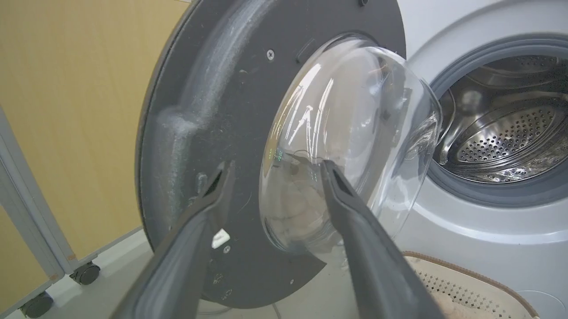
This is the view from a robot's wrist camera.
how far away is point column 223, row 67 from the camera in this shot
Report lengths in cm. ~15.8 centimetres.
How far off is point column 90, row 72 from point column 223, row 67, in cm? ~52.7 centimetres.
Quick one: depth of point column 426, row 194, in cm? ~52.9 centimetres.
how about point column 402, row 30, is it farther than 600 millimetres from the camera No.
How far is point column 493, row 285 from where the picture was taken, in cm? ~47.6 centimetres.
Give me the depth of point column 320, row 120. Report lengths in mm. ~215 millimetres.
